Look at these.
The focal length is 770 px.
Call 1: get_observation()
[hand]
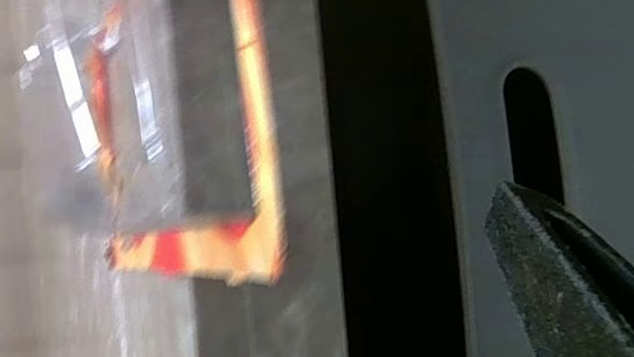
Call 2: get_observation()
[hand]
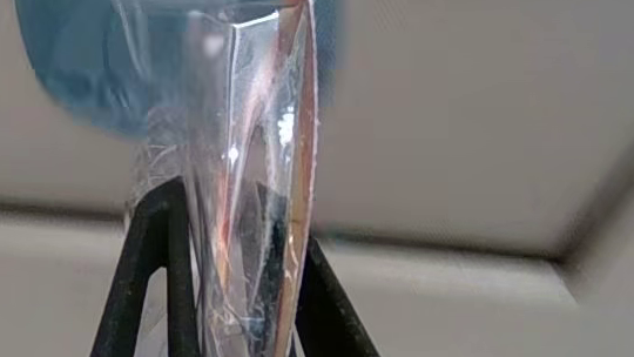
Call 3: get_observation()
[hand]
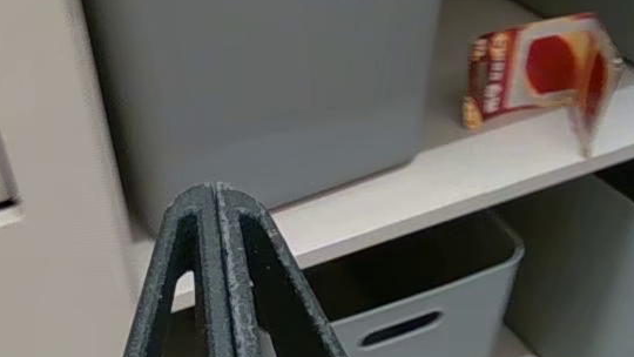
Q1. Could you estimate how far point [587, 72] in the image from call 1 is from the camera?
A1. It's 33.7 cm away.

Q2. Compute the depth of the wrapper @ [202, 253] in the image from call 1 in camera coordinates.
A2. The depth is 17.6 cm.

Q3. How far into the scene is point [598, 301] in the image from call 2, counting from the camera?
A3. Depth: 35.0 cm.

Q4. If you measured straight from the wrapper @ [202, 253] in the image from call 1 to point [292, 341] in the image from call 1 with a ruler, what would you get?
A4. approx 3.0 cm

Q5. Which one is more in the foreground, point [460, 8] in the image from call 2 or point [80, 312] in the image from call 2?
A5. The nearer one is point [460, 8] in the image from call 2.

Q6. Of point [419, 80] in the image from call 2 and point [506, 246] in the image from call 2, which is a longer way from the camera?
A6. point [506, 246] in the image from call 2

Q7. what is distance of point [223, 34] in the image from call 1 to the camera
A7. Maybe 18.3 cm.

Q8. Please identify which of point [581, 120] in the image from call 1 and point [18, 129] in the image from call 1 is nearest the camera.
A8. Point [581, 120] in the image from call 1 is the nearer one.

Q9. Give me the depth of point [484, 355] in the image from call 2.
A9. Maybe 38.1 cm.

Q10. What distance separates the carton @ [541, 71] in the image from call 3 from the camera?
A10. Somewhere near 69.2 cm.

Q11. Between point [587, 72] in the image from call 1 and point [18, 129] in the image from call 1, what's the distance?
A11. Somewhere around 46.0 cm.

